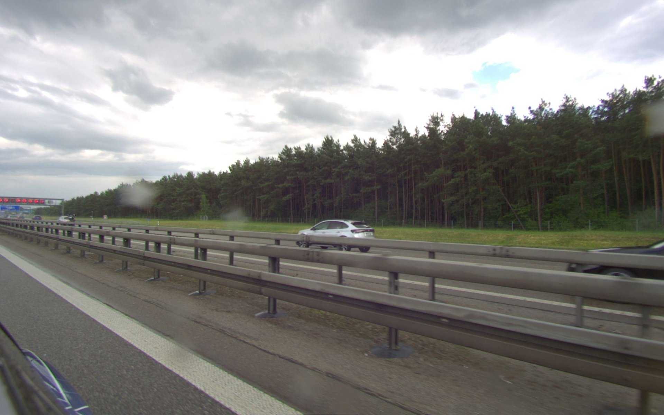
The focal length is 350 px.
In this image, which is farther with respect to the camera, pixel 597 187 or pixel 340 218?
pixel 340 218

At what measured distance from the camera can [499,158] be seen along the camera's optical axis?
4759 centimetres

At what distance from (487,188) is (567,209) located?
10643mm

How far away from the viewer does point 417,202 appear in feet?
185

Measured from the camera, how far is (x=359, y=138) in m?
59.8

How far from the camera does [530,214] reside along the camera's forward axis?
40.9 meters

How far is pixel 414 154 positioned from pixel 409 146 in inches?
124

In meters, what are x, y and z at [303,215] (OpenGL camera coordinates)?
(-5.18, -2.06, -74.84)

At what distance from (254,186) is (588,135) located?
58.1 m

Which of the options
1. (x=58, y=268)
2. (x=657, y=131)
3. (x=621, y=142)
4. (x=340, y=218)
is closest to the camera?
(x=58, y=268)

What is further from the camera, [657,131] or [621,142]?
[621,142]

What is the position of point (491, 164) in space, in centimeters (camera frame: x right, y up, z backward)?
(2001, 499, -4199)

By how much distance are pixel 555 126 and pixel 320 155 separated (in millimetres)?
33874

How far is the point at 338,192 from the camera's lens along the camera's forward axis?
7220cm

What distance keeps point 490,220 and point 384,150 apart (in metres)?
17.8

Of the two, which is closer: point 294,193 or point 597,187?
point 597,187

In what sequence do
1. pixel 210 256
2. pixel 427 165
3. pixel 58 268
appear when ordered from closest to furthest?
pixel 58 268
pixel 210 256
pixel 427 165

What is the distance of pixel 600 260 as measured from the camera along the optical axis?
4213mm

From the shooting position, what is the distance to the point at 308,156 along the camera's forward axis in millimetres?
62683

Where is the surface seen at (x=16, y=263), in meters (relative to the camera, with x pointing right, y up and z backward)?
(-9.23, -1.66, -10.26)

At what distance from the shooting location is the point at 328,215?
6461 centimetres

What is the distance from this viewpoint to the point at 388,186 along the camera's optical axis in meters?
56.3

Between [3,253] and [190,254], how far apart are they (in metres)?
7.17
